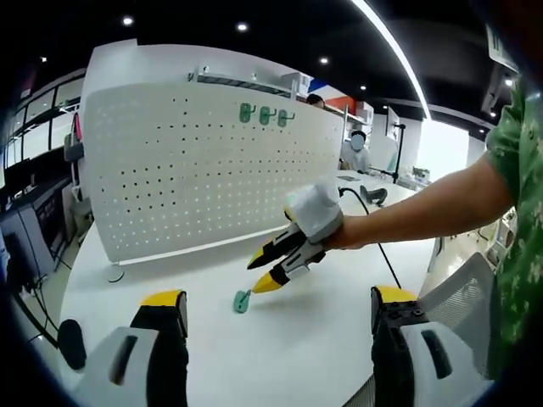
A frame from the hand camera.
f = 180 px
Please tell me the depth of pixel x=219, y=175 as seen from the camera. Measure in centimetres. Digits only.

36.9

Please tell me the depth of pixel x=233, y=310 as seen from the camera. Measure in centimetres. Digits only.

25.8

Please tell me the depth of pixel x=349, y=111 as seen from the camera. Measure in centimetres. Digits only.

413.2

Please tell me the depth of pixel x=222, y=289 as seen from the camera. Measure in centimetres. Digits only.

29.8

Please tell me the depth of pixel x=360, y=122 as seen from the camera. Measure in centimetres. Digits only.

378.8

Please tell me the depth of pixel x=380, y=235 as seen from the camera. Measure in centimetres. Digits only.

23.8

